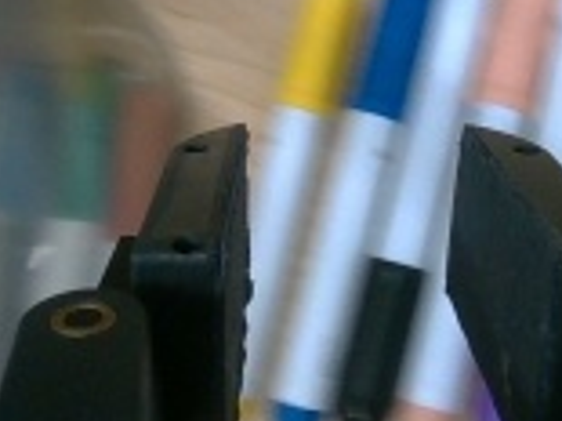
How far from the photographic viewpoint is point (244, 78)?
0.793 ft

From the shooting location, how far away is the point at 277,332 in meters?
0.23

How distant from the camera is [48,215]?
23.0 centimetres

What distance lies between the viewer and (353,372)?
0.21 m

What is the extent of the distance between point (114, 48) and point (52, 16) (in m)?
0.03

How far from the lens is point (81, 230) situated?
0.23 m

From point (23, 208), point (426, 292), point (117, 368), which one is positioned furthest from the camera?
point (23, 208)

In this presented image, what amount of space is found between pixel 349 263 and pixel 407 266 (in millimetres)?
16

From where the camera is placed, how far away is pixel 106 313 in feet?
0.24

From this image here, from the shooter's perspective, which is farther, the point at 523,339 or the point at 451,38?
the point at 451,38

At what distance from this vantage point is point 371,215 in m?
0.22

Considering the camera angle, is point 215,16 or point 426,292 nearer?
point 426,292

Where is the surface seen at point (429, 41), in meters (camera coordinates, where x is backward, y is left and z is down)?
(-0.217, -0.041, -0.047)

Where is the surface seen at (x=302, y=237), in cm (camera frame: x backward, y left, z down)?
(-22.9, -0.6, 0.8)

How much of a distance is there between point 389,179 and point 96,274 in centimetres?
8.6

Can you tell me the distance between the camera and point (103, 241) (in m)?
0.23

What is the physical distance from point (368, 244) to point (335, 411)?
4.5 cm
